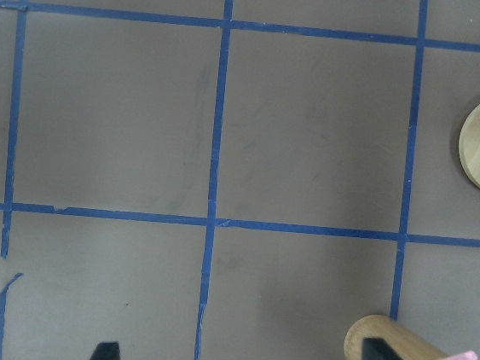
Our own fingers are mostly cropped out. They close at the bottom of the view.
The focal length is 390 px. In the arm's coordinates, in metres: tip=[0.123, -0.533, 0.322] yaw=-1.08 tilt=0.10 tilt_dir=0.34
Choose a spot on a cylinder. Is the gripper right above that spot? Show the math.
Cylinder: pixel (413, 349)
Where the gripper would land: (216, 254)
Offset right in the image ≈ 0.191 m
Offset up in the image ≈ -0.086 m
Image right, in the arm's axes = (cos(yaw), sin(yaw)) = (cos(-1.08), sin(-1.08)) = (0.471, -0.882)
Image up, in the arm's axes = (-sin(yaw), cos(yaw)) = (0.882, 0.471)
Move = offset right · image right + offset up · image up = 0.191 · (0.471, -0.882) + (-0.086) · (0.882, 0.471) = (0.014, -0.209) m
Goal = tip + move = (0.123, -0.533) + (0.014, -0.209) = (0.137, -0.742) m
Distance to move = √(0.014² + (-0.209)²) = 0.209 m
Lined up (within 0.02 m)? 0.209 ≥ 0.02, so no
